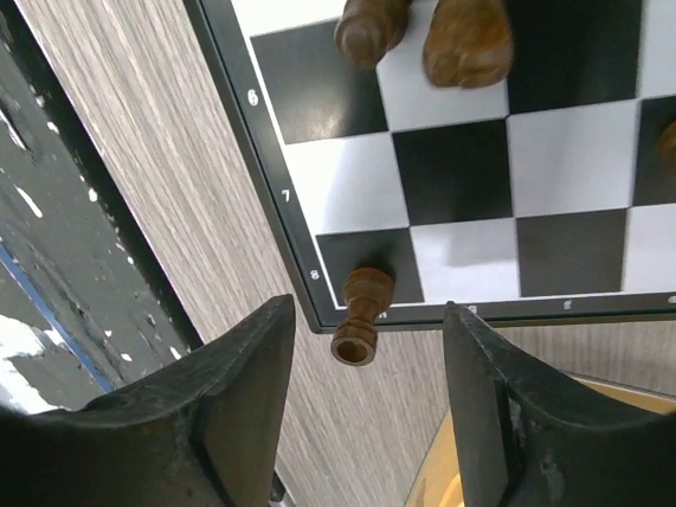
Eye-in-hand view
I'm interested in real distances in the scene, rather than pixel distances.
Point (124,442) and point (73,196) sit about 17.6 cm from each other.
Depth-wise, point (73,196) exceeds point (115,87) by 3.2 cm.
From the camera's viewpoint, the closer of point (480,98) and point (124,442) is point (124,442).
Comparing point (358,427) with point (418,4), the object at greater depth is point (358,427).
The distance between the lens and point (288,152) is 15.2 cm.
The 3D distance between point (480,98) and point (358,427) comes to 18.1 cm.
